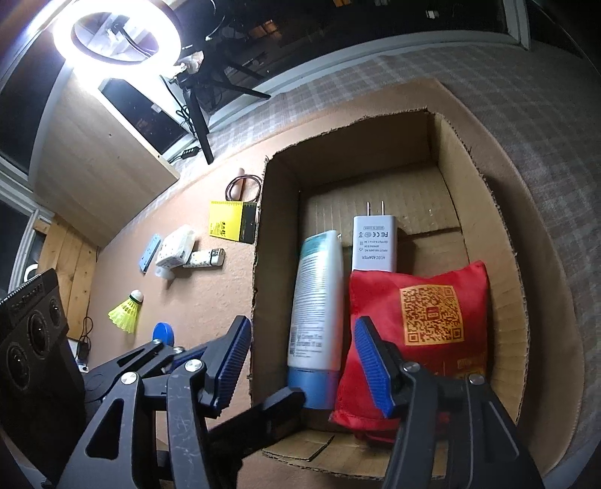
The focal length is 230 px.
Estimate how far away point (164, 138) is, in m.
0.487
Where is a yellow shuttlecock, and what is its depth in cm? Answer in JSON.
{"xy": [125, 310], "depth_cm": 33.1}
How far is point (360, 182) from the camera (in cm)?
22.1
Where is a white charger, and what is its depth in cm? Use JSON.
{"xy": [375, 245], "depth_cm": 17.0}
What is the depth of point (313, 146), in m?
0.198
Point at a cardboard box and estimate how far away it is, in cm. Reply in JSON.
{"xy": [499, 301], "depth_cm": 10.7}
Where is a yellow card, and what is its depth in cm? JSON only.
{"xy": [233, 222], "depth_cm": 28.4}
